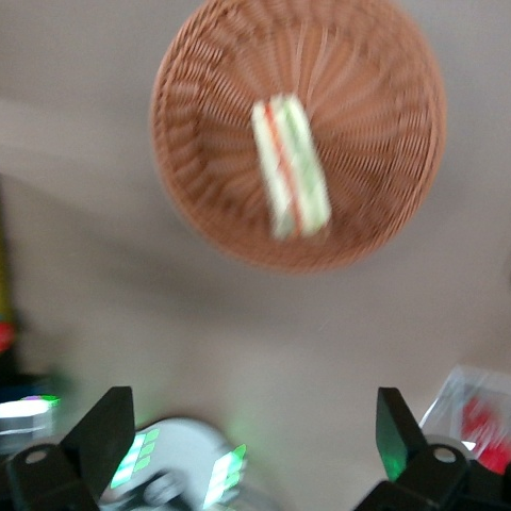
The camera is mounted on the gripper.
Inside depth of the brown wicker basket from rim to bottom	49 mm
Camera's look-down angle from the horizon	62°
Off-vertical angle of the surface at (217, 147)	84°
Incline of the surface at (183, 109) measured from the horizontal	59°
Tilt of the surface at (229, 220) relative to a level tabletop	55°
